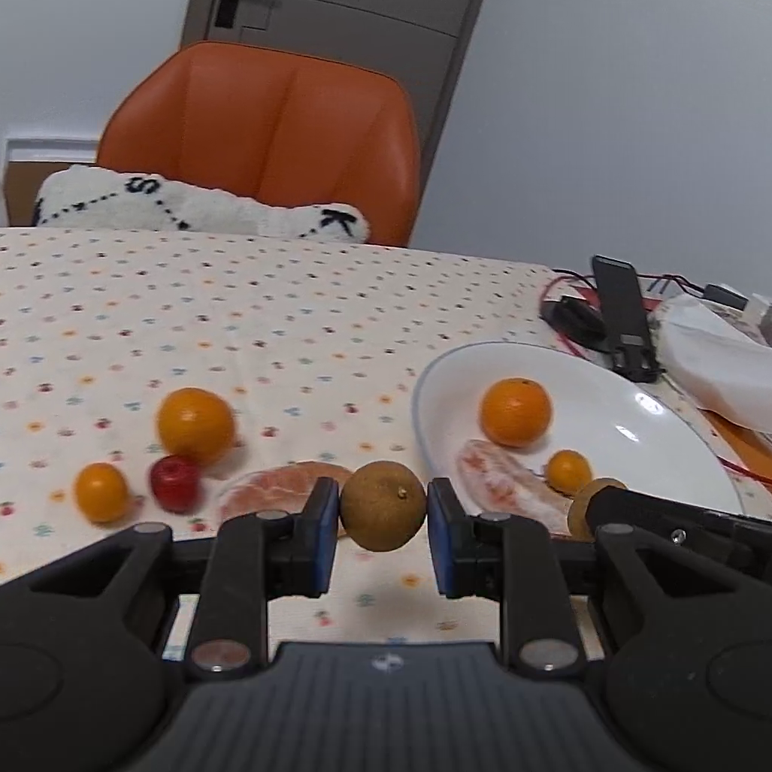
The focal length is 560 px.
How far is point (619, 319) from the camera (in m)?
0.464
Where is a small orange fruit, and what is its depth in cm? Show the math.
Pixel: (514, 411)
Opposite edges: (479, 412), (551, 412)
Apparent size = 551 - 479 = 72 px
True size ≈ 4.1 cm
Distance from the camera = focal length × true size / apparent size = 560 × 4.1 / 72 = 31.9 cm
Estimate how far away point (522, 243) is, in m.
1.417
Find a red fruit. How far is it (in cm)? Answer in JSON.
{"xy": [172, 475], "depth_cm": 22.1}
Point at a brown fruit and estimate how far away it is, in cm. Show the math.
Pixel: (385, 495)
Opposite edges: (383, 461), (383, 551)
Apparent size = 551 - 461 = 90 px
True size ≈ 2.5 cm
Distance from the camera = focal length × true size / apparent size = 560 × 2.5 / 90 = 15.6 cm
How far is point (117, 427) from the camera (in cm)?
25.8
